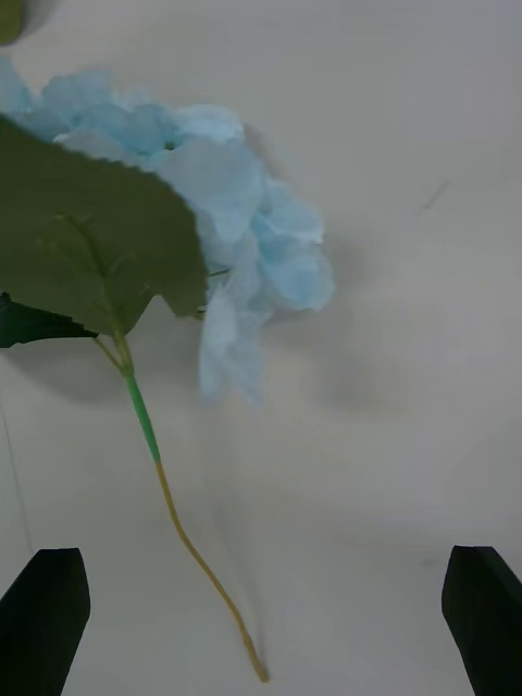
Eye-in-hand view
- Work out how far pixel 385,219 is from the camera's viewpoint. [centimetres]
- 18.6 cm
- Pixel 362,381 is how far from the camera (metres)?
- 0.201 m
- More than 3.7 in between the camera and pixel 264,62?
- Yes
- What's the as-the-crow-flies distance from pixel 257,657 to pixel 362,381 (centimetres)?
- 17.4 cm
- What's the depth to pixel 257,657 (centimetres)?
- 24.2 cm
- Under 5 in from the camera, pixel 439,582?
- No
